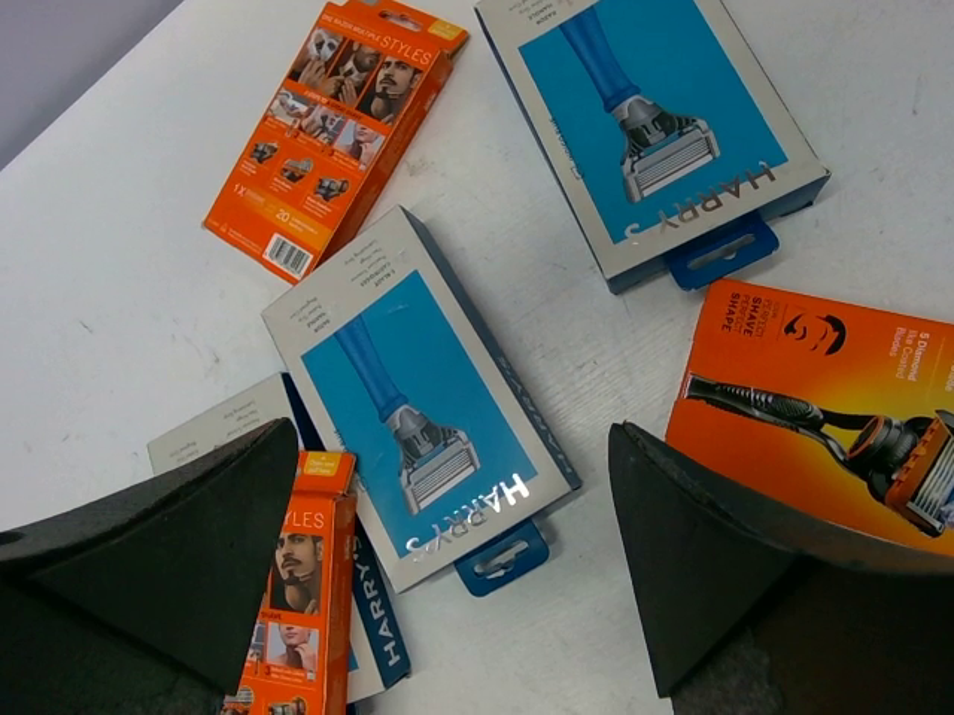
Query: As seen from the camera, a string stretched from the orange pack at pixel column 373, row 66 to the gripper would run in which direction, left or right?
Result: Right
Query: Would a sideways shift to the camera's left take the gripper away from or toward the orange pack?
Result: Toward
